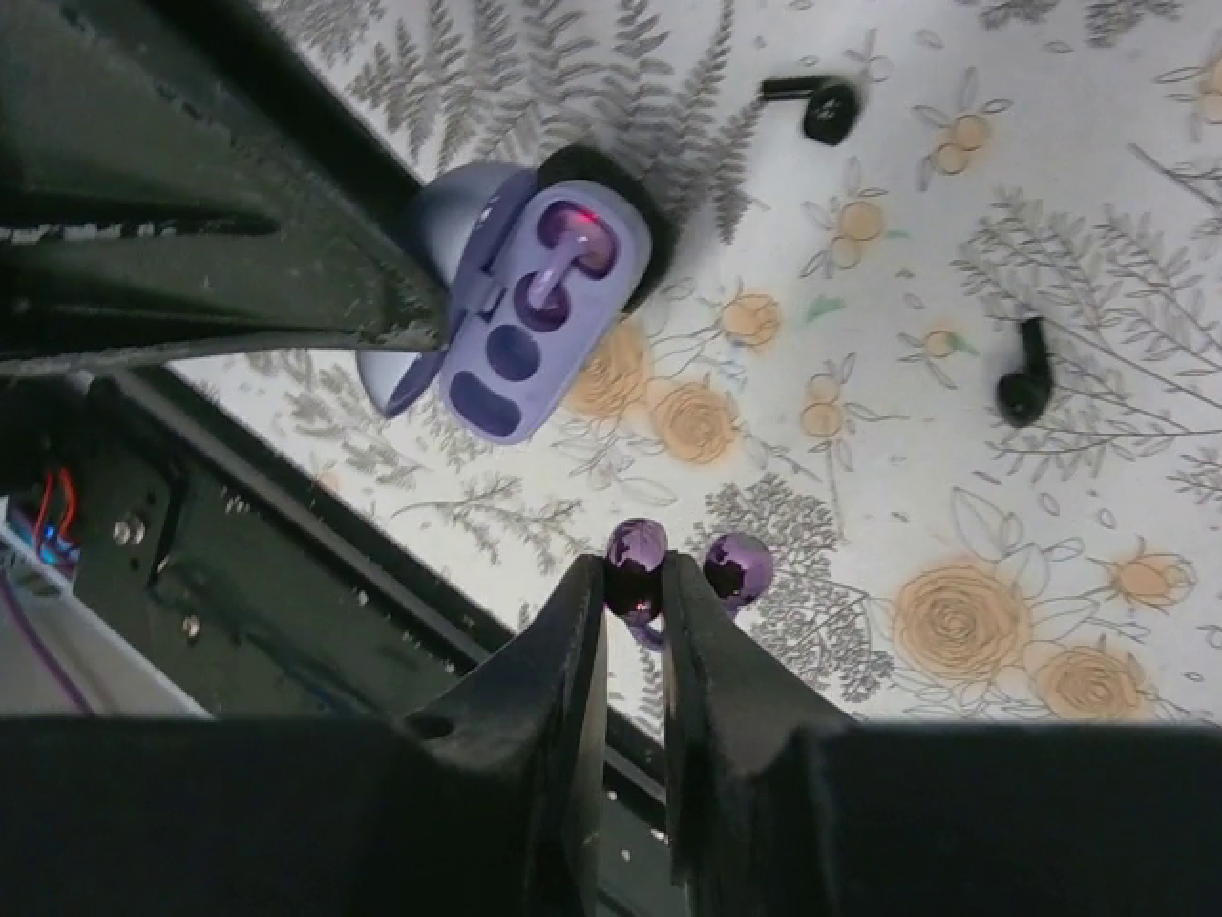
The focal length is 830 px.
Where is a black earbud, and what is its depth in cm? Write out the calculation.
Position in the image: (831, 96)
Edge pixels: (810, 77), (810, 138)
Size in the image = 138 - 77 = 61 px
Real size ~ 1.8 cm
Depth = focal length * real size / size in the image = 830 * 1.8 / 61 = 24.5 cm
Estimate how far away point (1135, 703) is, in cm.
24.7
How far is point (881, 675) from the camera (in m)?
0.276
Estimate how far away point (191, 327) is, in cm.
14.4
